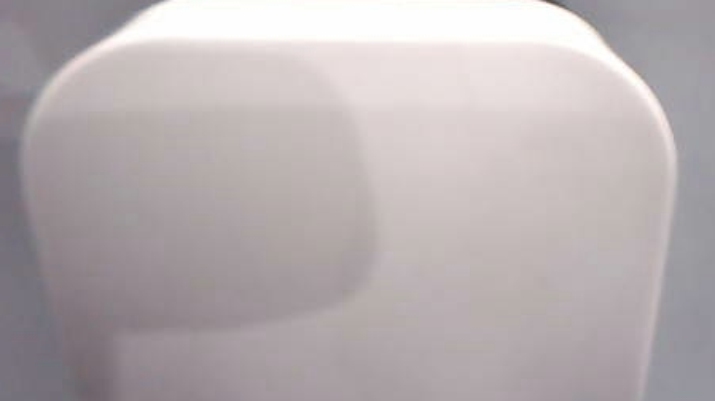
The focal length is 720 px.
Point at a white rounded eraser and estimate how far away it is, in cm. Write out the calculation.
Pixel: (355, 263)
Endpoints: (40, 256), (663, 256)
Size in the image = 663 - 40 = 623 px
Real size ≈ 5.9 cm
Distance from the camera = focal length × real size / size in the image = 720 × 5.9 / 623 = 6.8 cm
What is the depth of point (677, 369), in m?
0.128
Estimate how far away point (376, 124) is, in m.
0.065
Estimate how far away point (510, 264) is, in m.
0.071
